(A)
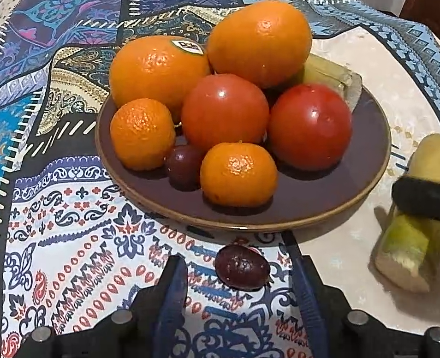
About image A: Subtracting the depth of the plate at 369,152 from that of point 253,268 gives -3.8 centimeters.
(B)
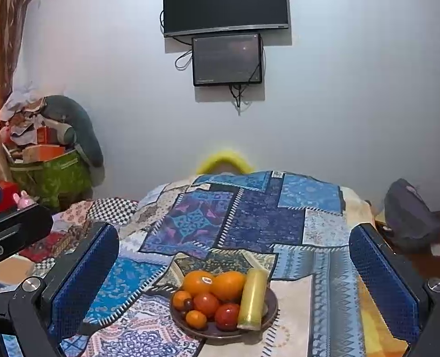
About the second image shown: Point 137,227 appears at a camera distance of 86.0 centimeters.
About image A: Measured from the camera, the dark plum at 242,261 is 11.6 centimeters away.
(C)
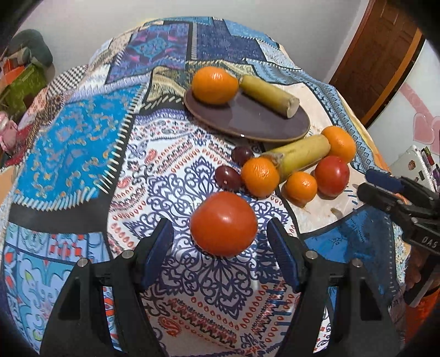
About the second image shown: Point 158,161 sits 176.5 centimeters from the camera.
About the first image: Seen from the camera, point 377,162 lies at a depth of 14.3 centimeters.
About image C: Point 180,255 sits 11.5 centimeters from the camera.
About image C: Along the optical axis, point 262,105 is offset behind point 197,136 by 7.3 centimeters.
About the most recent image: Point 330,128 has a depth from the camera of 20.2 centimeters.
